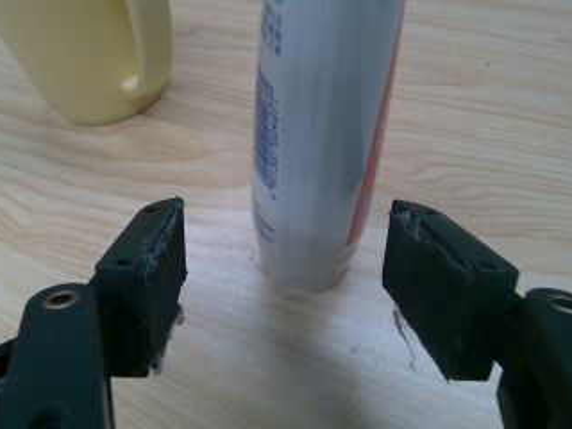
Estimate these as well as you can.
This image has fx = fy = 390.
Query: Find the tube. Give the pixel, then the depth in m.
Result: (322, 145), 0.089m
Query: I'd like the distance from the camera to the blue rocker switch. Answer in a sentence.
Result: I'd need a view that shows the blue rocker switch, and this one doesn't.
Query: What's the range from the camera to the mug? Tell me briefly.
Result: Roughly 0.166m.
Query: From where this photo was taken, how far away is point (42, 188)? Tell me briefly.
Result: Estimated at 0.176m.
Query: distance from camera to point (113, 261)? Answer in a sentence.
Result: The depth is 0.069m.
